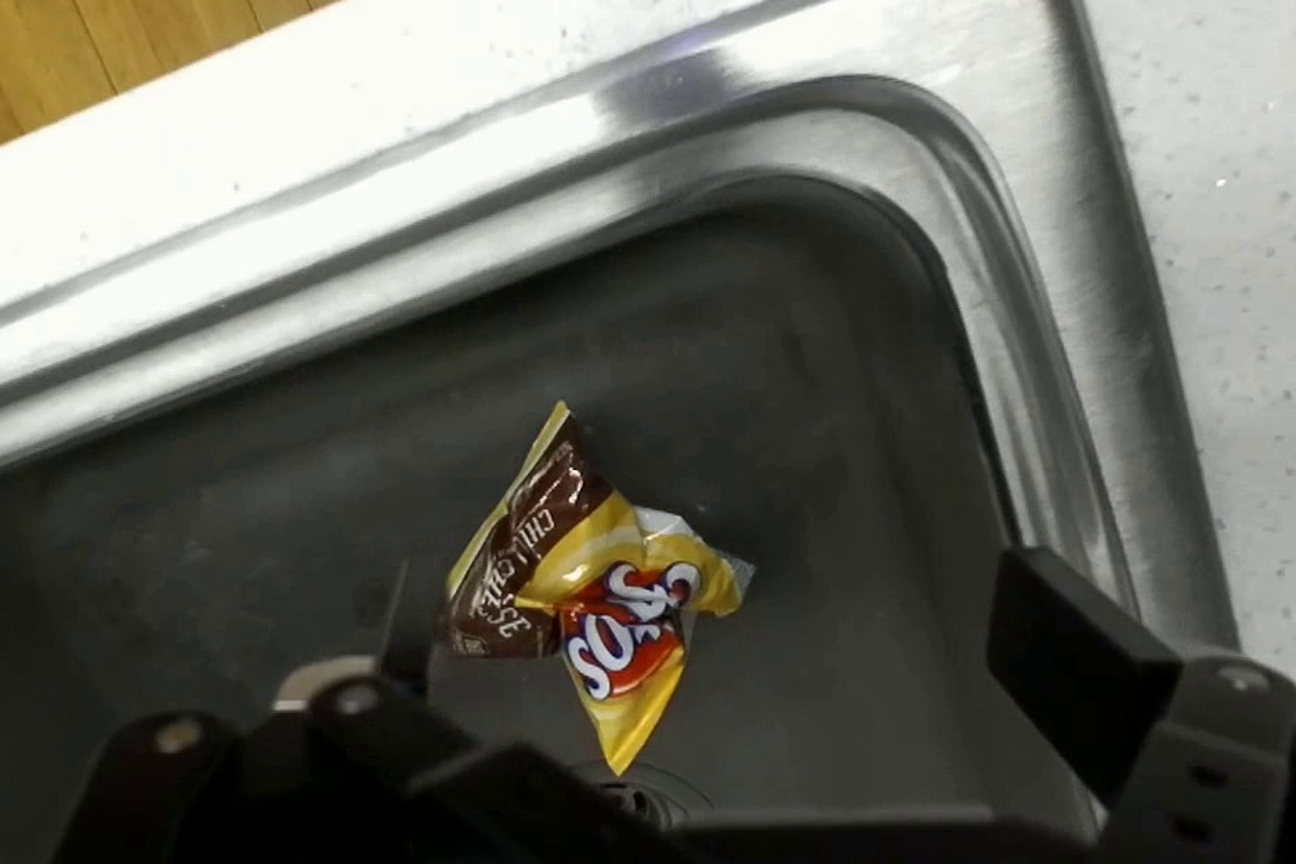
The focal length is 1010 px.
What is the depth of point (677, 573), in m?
0.397
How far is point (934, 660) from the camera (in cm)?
39.0
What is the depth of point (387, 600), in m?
0.443
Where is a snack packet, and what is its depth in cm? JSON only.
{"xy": [586, 574], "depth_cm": 39.6}
